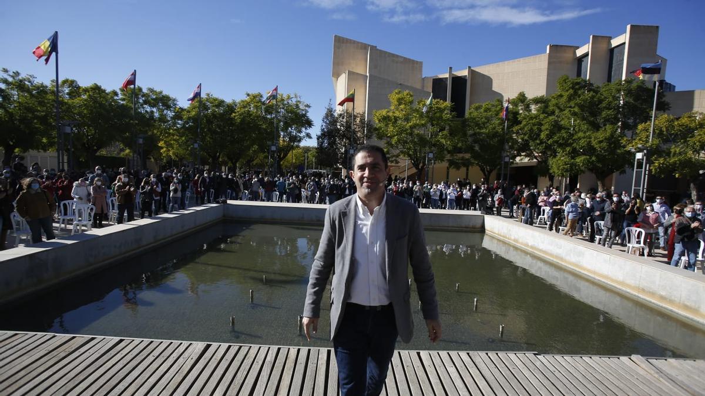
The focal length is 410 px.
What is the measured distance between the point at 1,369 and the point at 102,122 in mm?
36489

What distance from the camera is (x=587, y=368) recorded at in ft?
14.4

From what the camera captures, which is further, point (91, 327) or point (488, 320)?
point (488, 320)

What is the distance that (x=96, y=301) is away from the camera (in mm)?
7371

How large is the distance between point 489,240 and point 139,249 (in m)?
12.7

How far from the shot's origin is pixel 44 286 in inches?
298

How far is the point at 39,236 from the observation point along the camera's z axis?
8719 mm

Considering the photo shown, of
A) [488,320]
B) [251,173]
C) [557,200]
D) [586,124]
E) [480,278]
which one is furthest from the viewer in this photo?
[251,173]

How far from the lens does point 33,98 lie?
1233 inches

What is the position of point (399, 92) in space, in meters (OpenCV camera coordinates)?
(4.46, -9.92, 38.75)

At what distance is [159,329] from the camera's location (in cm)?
613

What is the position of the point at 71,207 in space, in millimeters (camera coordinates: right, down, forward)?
(-8369, 298, 12258)

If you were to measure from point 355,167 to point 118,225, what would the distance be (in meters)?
10.2

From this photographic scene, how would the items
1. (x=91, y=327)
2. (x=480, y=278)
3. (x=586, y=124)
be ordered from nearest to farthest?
1. (x=91, y=327)
2. (x=480, y=278)
3. (x=586, y=124)

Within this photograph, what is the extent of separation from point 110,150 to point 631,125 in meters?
60.2

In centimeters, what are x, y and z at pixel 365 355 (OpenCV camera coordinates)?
(8, 101, 261)

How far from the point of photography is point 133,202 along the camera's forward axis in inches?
494

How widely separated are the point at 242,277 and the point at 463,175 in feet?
141

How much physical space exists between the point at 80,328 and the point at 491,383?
229 inches

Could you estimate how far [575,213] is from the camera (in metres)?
14.9

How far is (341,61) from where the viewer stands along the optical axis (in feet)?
183

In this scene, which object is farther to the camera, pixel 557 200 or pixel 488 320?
pixel 557 200

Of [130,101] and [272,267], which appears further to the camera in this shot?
[130,101]
